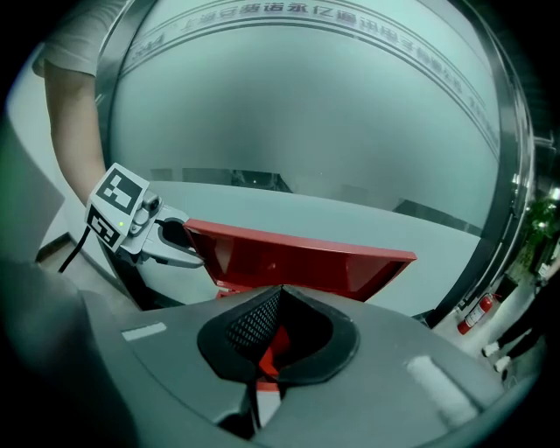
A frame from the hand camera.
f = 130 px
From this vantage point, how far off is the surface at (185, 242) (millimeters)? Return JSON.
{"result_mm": 219}
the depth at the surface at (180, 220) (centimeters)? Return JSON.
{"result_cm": 20.2}
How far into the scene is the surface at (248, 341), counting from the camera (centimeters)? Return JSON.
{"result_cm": 6.5}
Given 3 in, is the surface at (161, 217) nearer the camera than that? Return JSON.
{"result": false}
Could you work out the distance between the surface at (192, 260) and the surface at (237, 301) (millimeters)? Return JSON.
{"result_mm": 153}
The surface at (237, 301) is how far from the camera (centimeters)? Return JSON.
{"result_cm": 7.7}
